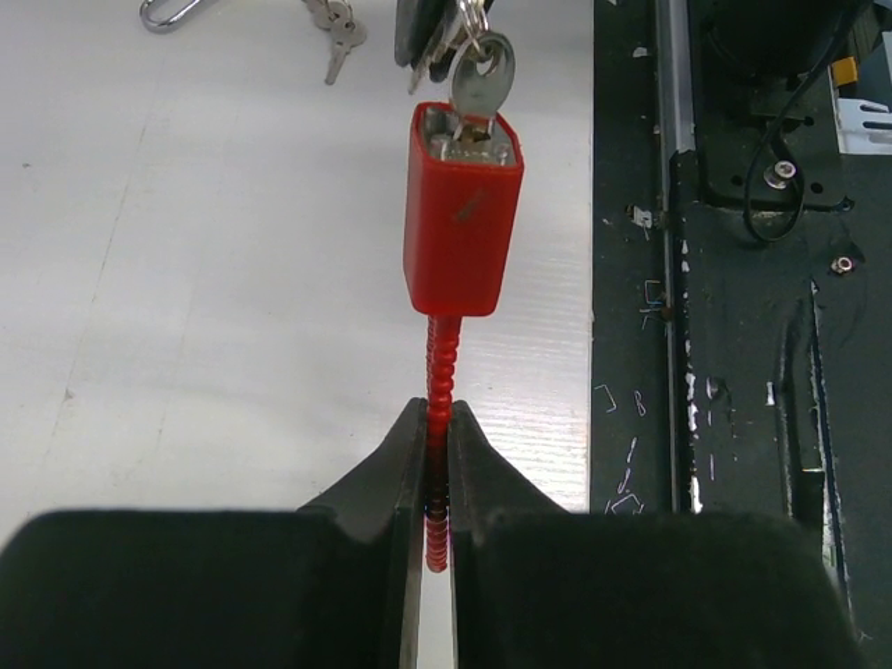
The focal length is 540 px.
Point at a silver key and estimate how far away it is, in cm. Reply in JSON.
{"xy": [349, 34], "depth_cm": 30.2}
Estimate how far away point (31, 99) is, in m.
0.29
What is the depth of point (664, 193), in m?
0.29
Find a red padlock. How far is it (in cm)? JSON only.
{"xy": [466, 167], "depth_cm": 8.8}
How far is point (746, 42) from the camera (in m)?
0.27
